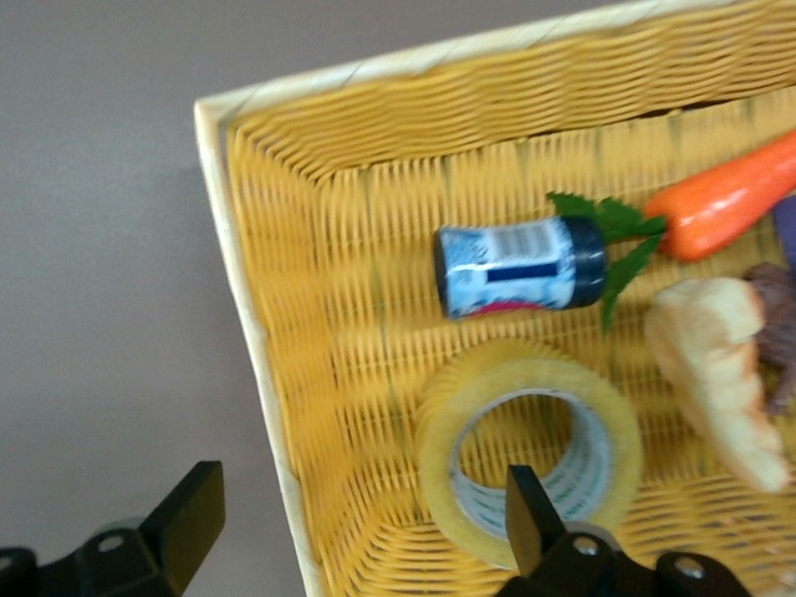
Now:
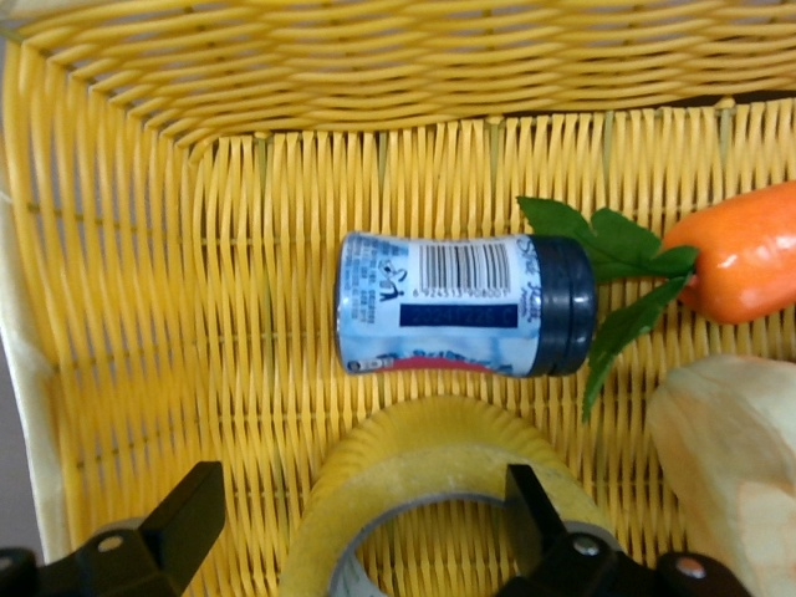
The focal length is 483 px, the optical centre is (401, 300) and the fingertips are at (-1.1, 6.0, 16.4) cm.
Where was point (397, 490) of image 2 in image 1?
[486, 395]
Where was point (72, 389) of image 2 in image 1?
[277, 348]
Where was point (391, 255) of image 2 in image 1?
[475, 239]
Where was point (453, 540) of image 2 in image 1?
[518, 432]
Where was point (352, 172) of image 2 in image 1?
[428, 185]
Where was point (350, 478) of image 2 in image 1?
[454, 393]
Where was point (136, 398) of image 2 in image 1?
[303, 354]
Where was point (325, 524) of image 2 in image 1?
[444, 424]
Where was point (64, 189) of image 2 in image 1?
[260, 218]
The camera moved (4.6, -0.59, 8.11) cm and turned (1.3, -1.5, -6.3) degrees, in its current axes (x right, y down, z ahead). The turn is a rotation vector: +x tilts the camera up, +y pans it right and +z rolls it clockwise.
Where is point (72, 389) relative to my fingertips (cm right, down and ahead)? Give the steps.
Match in image 1: (277, 348)
Lens distortion: small
With the camera's turn undone = (277, 348) rotated by (-1.3, 1.5, 6.3) degrees = (285, 346)
Disparity in x = 285 − 72 = 213 px
Pixels from centre = 285 − 401 = -116 px
Depth = (focal length × move right − pixels from centre × move ahead) / disparity = (483 × 4.6 − (-116) × 8.11) / 213 = (2221.8 − (-940.76)) / 213 = 3162.56 / 213 = 14.8 cm
Right of the camera = (x − centre x) × depth / focal length = (72 − 401) × 14.8 / 483 = -10.1 cm
Down from the camera = (y − centre y) × depth / focal length = (389 − 300) × 14.8 / 483 = 2.7 cm
Offset = (right, down, depth) − fingertips = (-10.1, 2.7, 14.8) − (-1.1, 6.0, 16.4) = (-9.0, -3.3, -1.6) cm
Would the fingertips close on that exact spot? no
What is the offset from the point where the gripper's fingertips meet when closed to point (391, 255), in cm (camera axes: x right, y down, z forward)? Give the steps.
Match in image 1: (475, 239)
Lens distortion: small
With the camera's turn undone = (475, 239) rotated by (-1.3, 1.5, 6.3) degrees = (493, 259)
Disparity in x = 493 − 391 = 102 px
Pixels from centre = 493 − 401 = 92 px
Depth = (focal length × move right − pixels from centre × move ahead) / disparity = (483 × 4.6 − 92 × 8.11) / 102 = (2221.8 − 746.12) / 102 = 1475.68 / 102 = 14.5 cm
Right of the camera = (x − centre x) × depth / focal length = (391 − 401) × 14.5 / 483 = -0.3 cm
Down from the camera = (y − centre y) × depth / focal length = (255 − 300) × 14.5 / 483 = -1.4 cm
Offset = (right, down, depth) − fingertips = (-0.3, -1.4, 14.5) − (-1.1, 6.0, 16.4) = (0.8, -7.4, -1.9) cm
Would the fingertips close on that exact spot? no
